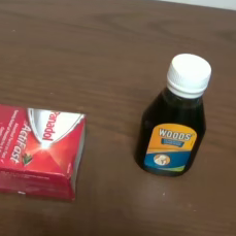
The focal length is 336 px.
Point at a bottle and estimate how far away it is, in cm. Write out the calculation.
Location: (175, 122)
Opposite edges: (147, 109), (204, 119)
Apparent span = √((204 − 147)² + (119 − 109)²) = 58 px
Physical span ≈ 4.6 cm
Depth = focal length × physical span ÷ apparent span = 336 × 4.6 ÷ 58 = 26.6 cm
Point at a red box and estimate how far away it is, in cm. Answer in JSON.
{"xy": [26, 153], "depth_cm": 26.4}
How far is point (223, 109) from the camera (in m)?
0.384
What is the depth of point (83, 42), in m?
0.469
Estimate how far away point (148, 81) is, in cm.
41.3
